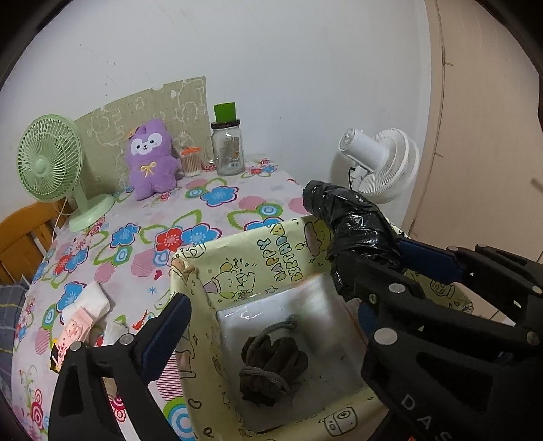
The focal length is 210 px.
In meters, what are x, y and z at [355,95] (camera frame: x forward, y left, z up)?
(0.610, -0.304, 0.532)

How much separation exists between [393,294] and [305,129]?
70.0 centimetres

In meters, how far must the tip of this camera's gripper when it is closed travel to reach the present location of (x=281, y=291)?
0.090

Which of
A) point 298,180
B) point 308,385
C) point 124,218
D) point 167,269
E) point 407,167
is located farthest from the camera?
point 298,180

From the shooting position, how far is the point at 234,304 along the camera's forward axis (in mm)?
203

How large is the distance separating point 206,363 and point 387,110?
3.288 ft

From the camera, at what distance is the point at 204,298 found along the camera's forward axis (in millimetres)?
169

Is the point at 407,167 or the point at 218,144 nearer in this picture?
the point at 218,144

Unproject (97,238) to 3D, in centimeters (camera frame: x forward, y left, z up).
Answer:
(33.4, 38.3, -0.4)

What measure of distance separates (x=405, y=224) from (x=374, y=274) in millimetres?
1304

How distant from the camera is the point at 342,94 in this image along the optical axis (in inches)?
23.52

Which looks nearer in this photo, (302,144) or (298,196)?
(298,196)

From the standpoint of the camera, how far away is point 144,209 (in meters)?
0.411

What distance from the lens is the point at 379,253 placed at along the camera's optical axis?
0.108 metres

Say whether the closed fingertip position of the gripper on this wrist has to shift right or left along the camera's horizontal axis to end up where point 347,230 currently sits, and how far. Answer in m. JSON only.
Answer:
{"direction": "right", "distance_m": 0.044}

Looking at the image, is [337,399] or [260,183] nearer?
[337,399]

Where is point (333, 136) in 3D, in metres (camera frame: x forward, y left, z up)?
(0.696, -0.220, 0.375)

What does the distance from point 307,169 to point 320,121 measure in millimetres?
186

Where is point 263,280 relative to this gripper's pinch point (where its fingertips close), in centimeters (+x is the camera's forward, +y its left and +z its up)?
(6.6, 1.0, -0.7)

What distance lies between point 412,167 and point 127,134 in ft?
2.809

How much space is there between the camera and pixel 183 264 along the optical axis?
0.151 m

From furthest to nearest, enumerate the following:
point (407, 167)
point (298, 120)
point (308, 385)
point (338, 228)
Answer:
point (298, 120) → point (407, 167) → point (308, 385) → point (338, 228)

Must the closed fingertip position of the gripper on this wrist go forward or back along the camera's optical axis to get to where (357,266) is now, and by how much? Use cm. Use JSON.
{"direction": "back", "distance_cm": 3.1}

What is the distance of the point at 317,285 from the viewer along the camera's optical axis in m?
0.225

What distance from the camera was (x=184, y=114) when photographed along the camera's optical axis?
48.7 centimetres

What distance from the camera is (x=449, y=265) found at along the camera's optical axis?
8.3cm

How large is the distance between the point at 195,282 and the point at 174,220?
249mm
